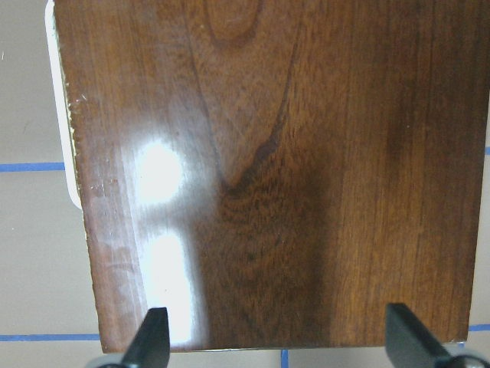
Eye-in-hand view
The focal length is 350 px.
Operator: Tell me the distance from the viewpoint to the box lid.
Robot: Approx. 226 mm
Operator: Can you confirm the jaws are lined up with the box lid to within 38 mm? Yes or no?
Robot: No
